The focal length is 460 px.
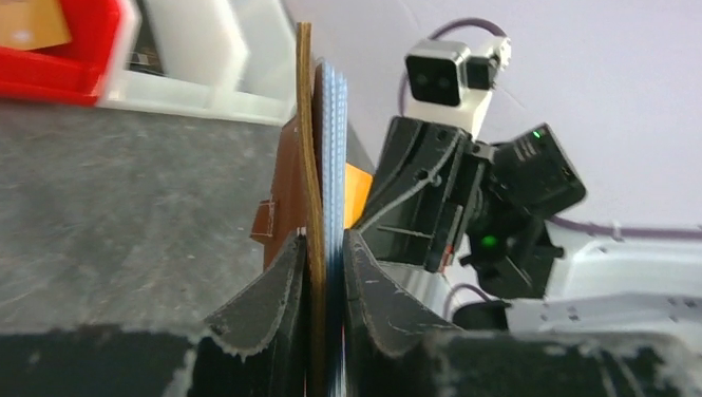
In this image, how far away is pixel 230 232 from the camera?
0.416 meters

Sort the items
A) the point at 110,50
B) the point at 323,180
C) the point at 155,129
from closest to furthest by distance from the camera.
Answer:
1. the point at 323,180
2. the point at 110,50
3. the point at 155,129

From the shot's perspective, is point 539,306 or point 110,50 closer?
point 110,50

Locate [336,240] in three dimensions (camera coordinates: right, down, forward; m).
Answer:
(-0.004, 0.011, 0.117)

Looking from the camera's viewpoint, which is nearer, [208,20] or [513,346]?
[513,346]

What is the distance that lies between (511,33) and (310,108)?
2.201ft

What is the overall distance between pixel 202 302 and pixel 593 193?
635 mm

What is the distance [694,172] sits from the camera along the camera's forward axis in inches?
27.08

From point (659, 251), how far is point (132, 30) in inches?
18.01

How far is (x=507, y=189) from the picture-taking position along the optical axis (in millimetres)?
371

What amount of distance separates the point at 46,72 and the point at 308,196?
247 mm

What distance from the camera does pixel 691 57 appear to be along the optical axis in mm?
639

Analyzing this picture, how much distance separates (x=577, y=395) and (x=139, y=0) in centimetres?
49.6

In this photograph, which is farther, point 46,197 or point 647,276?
point 647,276

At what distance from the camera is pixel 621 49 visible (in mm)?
660

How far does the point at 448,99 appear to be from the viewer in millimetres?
332

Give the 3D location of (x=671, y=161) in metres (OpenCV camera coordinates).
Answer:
(0.475, -0.056, 0.690)

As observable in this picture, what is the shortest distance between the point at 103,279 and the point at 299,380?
0.249 m

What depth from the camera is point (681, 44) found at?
2.091 feet

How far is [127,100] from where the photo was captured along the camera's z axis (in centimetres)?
32.4

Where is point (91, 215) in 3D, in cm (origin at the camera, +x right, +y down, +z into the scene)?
(-17.7, 1.2, 30.2)

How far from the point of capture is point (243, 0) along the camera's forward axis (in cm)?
51.5

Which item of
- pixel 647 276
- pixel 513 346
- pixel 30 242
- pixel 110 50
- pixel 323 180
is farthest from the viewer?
pixel 647 276
